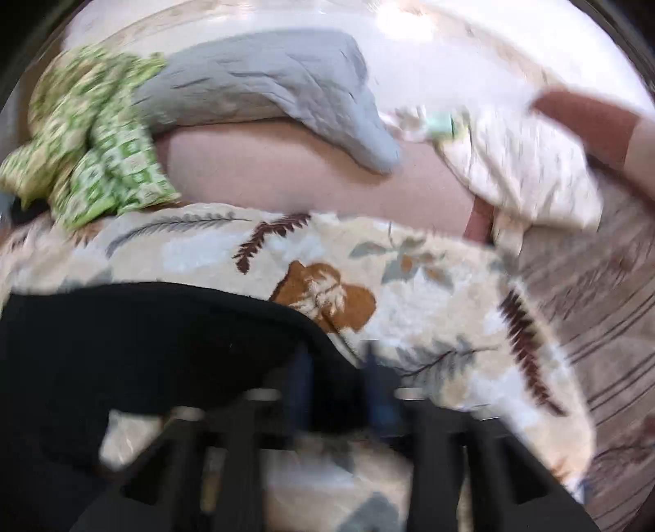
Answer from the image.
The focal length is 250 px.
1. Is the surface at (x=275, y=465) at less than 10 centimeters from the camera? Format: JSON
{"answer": false}
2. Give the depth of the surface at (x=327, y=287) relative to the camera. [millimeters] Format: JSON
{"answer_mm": 295}
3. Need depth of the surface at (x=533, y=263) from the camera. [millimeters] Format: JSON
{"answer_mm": 354}
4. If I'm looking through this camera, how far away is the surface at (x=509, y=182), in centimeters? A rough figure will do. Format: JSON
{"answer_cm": 36}
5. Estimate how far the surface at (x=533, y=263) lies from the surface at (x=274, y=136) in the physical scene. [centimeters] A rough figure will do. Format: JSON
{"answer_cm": 52}
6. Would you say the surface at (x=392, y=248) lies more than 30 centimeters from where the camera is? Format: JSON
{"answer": true}
